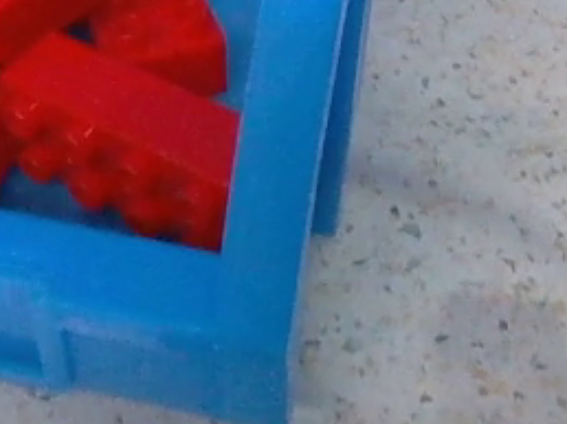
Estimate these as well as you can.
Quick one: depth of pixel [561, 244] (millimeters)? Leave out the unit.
210

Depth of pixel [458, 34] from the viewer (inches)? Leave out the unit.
10

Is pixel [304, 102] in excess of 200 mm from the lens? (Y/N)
N

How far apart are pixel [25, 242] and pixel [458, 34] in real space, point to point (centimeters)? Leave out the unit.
16

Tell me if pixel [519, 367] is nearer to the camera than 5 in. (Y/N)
N

